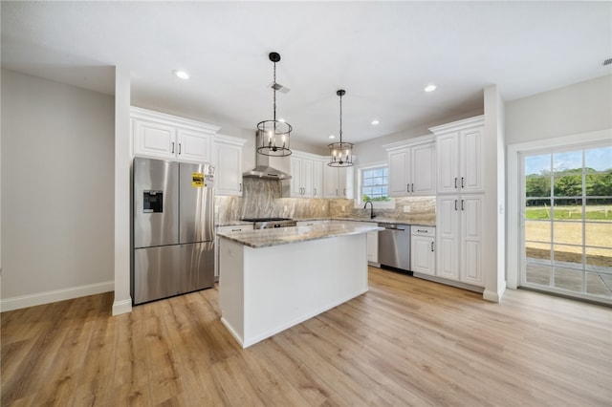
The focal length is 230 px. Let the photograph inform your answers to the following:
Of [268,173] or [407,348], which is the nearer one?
[407,348]

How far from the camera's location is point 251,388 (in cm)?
155

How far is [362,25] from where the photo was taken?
196 cm

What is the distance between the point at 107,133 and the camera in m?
3.23

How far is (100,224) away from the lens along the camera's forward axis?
3193 millimetres

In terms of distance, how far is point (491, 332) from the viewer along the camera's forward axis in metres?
2.21

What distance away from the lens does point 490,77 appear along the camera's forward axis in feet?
9.06

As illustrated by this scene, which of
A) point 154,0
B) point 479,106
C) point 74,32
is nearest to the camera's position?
point 154,0

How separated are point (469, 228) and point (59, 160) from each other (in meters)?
5.62

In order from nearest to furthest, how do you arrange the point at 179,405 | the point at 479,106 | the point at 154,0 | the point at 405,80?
1. the point at 179,405
2. the point at 154,0
3. the point at 405,80
4. the point at 479,106

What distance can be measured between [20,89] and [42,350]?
9.68 feet

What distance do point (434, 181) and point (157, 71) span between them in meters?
4.23

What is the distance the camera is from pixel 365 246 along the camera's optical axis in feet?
10.6

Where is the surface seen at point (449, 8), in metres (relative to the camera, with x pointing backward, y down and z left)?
(-1.79, -1.52, -1.12)

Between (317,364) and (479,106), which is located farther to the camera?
(479,106)

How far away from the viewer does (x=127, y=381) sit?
1594 mm

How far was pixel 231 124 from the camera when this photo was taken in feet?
14.6

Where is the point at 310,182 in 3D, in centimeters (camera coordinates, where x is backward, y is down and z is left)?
(-533, -50, -10)

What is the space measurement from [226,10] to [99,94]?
2622 mm

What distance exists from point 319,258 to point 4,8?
339 cm

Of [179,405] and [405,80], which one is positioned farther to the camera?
[405,80]

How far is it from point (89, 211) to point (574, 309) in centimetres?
620

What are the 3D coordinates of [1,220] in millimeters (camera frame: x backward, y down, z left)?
(-2611, 191, 3468)
